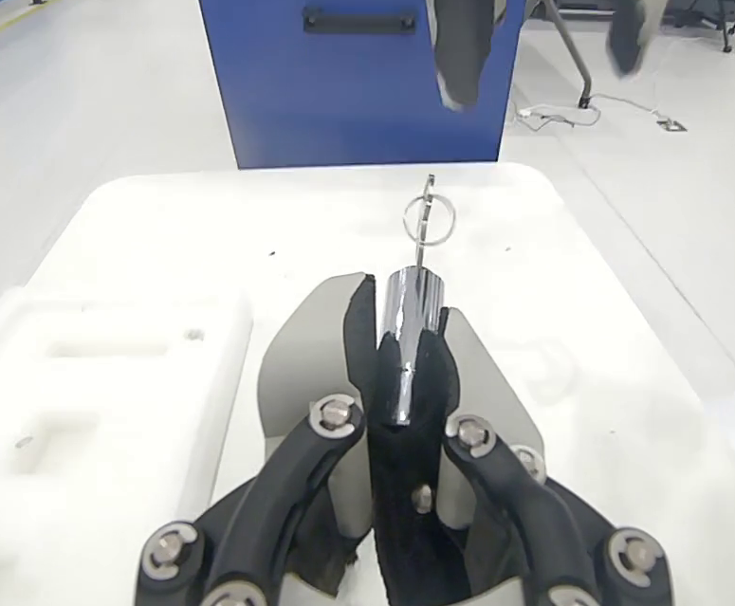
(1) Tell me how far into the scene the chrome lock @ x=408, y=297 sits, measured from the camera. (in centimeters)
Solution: 12.4 centimeters.
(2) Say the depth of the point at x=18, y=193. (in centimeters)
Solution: 182.7 centimeters.
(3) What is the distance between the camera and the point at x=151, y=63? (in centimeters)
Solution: 290.5 centimeters.
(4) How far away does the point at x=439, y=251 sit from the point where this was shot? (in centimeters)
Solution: 49.4 centimeters.
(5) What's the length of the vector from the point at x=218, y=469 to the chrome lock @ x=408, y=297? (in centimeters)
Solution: 25.1 centimeters.
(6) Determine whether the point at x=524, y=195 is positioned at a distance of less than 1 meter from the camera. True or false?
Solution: True.
